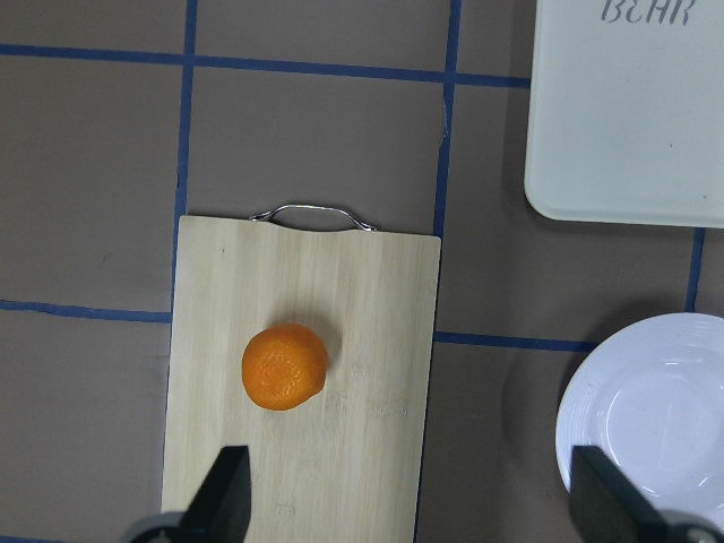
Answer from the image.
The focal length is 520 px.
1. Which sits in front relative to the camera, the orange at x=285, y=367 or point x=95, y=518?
orange at x=285, y=367
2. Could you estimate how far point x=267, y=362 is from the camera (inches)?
16.7
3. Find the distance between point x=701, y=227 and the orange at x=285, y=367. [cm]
39.9
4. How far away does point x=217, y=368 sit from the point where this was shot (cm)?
49.5
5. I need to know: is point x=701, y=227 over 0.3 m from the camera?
Yes.
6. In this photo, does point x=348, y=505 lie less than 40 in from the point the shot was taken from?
Yes.
